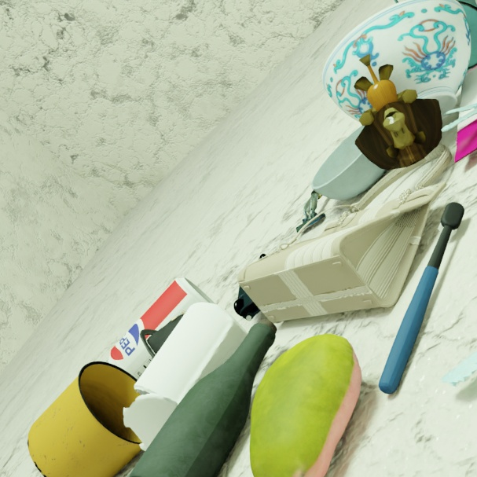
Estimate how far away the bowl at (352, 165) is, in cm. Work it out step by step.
Opposite edges: (362, 127), (314, 191)
True size ≈ 8.5 cm
Size in pixels = √((362 − 314)² + (191 − 127)²) = 80 px
Focal length ≈ 720 px
Distance from the camera = focal length × true size / size in pixels = 720 × 8.5 / 80 = 76.5 cm
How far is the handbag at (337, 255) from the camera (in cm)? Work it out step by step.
Opposite edges: (247, 295), (451, 159)
True size ≈ 21.1 cm
Size in pixels = √((451 − 247)² + (295 − 159)²) = 245 px
Distance from the camera = focal length × true size / size in pixels = 720 × 21.1 / 245 = 62.0 cm
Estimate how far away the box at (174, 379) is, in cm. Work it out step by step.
Opposite edges: (228, 312), (124, 425)
True size ≈ 13.3 cm
Size in pixels = √((228 − 124)² + (425 − 312)²) = 154 px
Distance from the camera = focal length × true size / size in pixels = 720 × 13.3 / 154 = 62.2 cm
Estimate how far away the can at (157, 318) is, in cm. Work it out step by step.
Opposite edges: (197, 286), (118, 366)
True size ≈ 13.0 cm
Size in pixels = √((197 − 118)² + (366 − 286)²) = 112 px
Distance from the camera = focal length × true size / size in pixels = 720 × 13.0 / 112 = 83.6 cm
